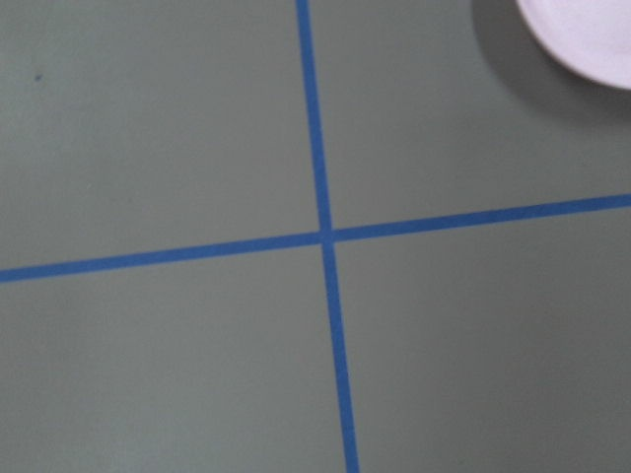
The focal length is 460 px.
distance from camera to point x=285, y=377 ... 361 millimetres
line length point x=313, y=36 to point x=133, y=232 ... 211 millimetres
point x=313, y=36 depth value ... 363 millimetres
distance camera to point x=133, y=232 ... 366 millimetres
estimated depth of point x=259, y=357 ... 362 millimetres
